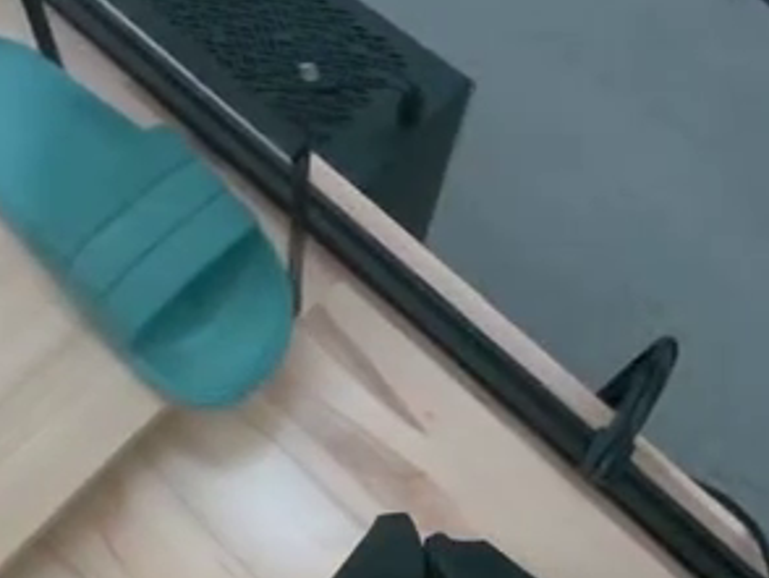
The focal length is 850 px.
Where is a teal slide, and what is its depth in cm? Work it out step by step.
Position in the image: (103, 189)
Edge pixels: (48, 269), (190, 145)
Apparent span = √((190 - 48)² + (269 - 145)²) = 189 px
Real span ≈ 9.7 cm
Depth = focal length · real span / apparent span = 850 · 9.7 / 189 = 43.6 cm
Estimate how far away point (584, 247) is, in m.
1.458
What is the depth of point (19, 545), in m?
0.432
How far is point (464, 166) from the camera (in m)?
1.498
